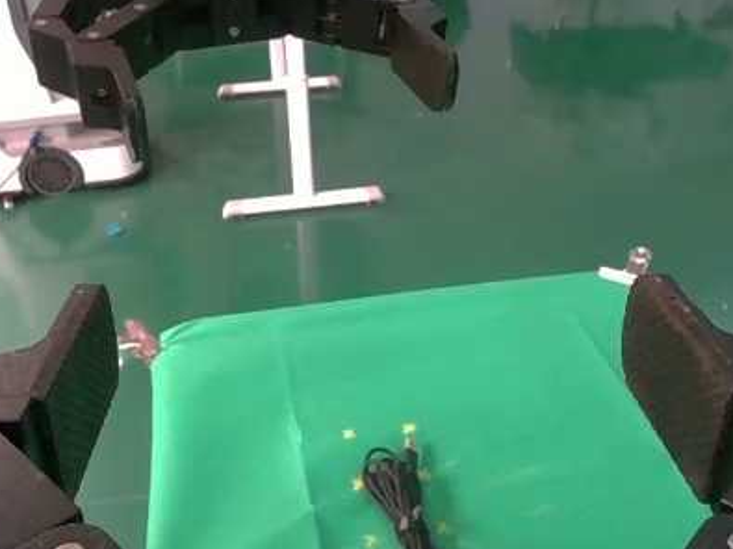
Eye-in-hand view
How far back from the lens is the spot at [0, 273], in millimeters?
The depth is 1910 mm.
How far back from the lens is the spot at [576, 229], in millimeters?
The depth is 2070 mm.
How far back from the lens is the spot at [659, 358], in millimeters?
The depth is 140 mm.
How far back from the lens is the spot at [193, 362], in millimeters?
The depth is 909 mm.
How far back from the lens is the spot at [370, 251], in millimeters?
The depth is 1992 mm.
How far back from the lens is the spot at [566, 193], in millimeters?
The depth is 2208 mm.
